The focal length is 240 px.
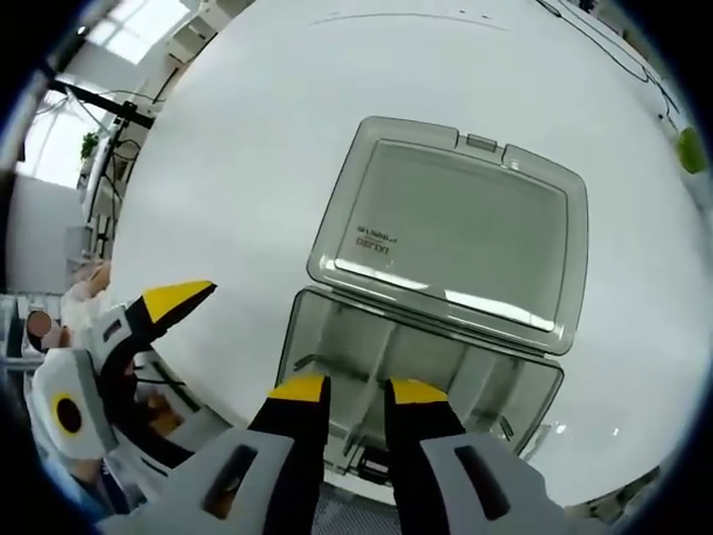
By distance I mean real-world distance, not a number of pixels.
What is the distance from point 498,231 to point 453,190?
0.118 ft

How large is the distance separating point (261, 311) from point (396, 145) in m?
0.17

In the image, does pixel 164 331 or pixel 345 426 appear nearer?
pixel 164 331

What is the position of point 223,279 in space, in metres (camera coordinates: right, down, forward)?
(-0.130, 0.006, 0.203)

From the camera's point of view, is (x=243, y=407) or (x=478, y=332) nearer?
(x=478, y=332)

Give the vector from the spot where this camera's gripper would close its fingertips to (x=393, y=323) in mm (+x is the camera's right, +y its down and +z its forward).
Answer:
(20, -28, 29)

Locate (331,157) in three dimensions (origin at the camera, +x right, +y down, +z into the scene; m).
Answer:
(-0.021, -0.094, 0.175)

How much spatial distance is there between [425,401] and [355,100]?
9.02 inches

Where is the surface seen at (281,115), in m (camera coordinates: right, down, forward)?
(-0.079, -0.163, 0.195)

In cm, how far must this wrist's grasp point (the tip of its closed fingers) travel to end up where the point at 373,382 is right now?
3.5

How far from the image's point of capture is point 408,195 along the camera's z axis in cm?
13.2

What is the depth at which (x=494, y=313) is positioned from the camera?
0.11 metres

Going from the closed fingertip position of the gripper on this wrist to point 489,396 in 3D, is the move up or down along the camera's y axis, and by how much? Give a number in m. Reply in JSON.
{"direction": "down", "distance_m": 0.025}

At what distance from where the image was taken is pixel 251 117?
209mm

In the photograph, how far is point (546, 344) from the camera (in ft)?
0.31

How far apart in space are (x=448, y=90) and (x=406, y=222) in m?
0.14

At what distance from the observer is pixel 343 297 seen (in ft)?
0.41

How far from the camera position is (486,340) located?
0.10 meters

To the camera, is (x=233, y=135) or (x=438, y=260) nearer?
(x=438, y=260)

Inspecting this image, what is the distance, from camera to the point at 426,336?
0.15 meters

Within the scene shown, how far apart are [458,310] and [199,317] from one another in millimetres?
247

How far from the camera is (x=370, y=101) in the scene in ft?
0.55

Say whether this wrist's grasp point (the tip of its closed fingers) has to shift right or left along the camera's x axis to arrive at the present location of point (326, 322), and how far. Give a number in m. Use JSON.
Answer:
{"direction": "left", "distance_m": 0.026}

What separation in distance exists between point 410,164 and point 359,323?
0.11 m

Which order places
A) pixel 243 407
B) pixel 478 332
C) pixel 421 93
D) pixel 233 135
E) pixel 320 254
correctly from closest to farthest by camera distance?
1. pixel 478 332
2. pixel 320 254
3. pixel 421 93
4. pixel 243 407
5. pixel 233 135

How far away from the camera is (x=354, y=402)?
0.16 meters

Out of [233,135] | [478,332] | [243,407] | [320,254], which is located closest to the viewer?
[478,332]
